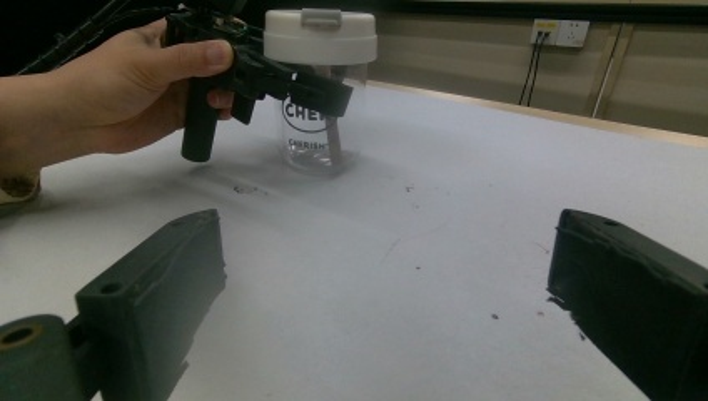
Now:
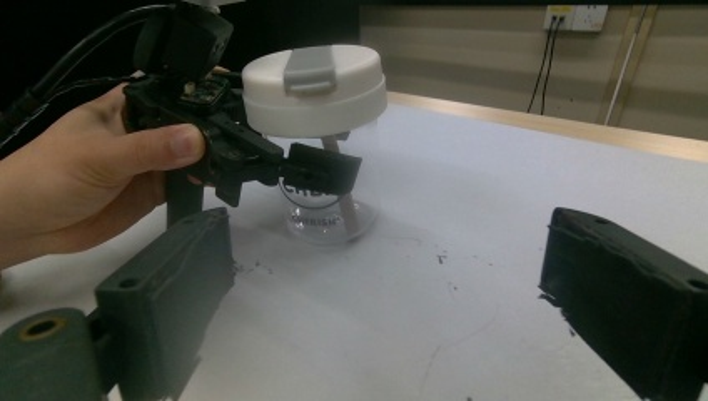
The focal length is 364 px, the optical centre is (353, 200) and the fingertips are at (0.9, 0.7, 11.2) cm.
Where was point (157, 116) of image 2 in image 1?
[195, 35]
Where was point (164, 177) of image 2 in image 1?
[186, 102]
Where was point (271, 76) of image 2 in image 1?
[290, 12]
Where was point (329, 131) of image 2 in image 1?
[331, 62]
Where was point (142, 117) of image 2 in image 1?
[181, 38]
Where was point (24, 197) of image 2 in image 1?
[81, 92]
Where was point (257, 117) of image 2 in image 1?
[274, 46]
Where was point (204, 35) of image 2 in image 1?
out of view
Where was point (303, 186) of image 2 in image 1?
[304, 104]
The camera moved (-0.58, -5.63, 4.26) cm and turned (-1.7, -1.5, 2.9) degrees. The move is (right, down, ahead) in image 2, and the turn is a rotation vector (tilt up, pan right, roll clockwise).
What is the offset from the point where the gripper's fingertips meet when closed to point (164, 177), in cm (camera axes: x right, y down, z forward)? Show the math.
In image 1: (186, 102)
Lens distortion: small
Without the rotation = (186, 102) rotated by (1.7, 1.5, -2.9) degrees = (191, 100)
Parallax in y = 100 - 177 = -77 px
Pixels from centre = 100 - 200 = -100 px
Depth = (focal length * move down - pixels from centre * move ahead) / parallax = (364 * (-5.63) - (-100) * 4.26) / (-77) = (-2049.32 - (-426)) / (-77) = -1623.32 / (-77) = 21.1 cm
Right of the camera = (x - centre x) * depth / focal length = (164 - 353) * 21.1 / 364 = -11.0 cm
Down from the camera = (y - centre y) * depth / focal length = (177 - 200) * 21.1 / 364 = -1.3 cm
From the fingertips = (right, down, depth) - fingertips = (-11.0, -1.3, 21.1) - (0.9, 0.7, 11.2) = (-11.9, -2.0, 9.9) cm
Would closing now pinch that exact spot? no
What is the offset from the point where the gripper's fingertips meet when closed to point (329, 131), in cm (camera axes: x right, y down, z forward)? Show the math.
In image 1: (331, 62)
Lens distortion: small
Without the rotation = (331, 62) rotated by (1.7, 1.5, -2.9) degrees = (333, 51)
Parallax in y = 51 - 131 = -80 px
Pixels from centre = 51 - 200 = -149 px
Depth = (focal length * move down - pixels from centre * move ahead) / parallax = (364 * (-5.63) - (-149) * 4.26) / (-80) = (-2049.32 - (-634.74)) / (-80) = -1414.58 / (-80) = 17.7 cm
Right of the camera = (x - centre x) * depth / focal length = (329 - 353) * 17.7 / 364 = -1.2 cm
Down from the camera = (y - centre y) * depth / focal length = (131 - 200) * 17.7 / 364 = -3.4 cm
From the fingertips = (right, down, depth) - fingertips = (-1.2, -3.4, 17.7) - (0.9, 0.7, 11.2) = (-2.1, -4.1, 6.5) cm
Would closing now pinch that exact spot? no
